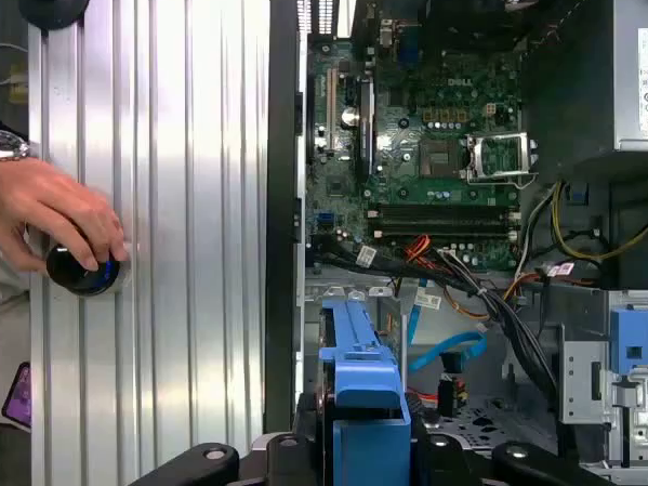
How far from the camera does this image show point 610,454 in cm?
31.5

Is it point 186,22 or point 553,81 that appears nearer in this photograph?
point 553,81

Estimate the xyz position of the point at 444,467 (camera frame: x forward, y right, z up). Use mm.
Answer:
(97, 28, -52)

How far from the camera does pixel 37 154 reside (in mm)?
475

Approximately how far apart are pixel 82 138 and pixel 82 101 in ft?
0.139

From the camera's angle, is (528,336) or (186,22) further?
(186,22)

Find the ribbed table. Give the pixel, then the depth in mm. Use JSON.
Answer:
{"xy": [170, 200], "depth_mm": 478}

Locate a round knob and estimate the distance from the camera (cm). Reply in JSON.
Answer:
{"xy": [83, 270], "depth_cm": 42.7}

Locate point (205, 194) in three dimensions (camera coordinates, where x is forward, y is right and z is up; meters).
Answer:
(0.478, -0.132, 0.054)

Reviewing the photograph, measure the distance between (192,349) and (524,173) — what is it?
0.402 metres

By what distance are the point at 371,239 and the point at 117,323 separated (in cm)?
29.4

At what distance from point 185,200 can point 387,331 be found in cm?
27.9

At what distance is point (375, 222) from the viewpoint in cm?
44.8

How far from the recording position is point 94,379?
1.546 ft

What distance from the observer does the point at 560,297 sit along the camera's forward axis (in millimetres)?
373

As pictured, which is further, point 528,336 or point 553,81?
point 553,81

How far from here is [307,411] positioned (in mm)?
141

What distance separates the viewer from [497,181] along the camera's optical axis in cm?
46.1

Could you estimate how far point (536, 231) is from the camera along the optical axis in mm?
469
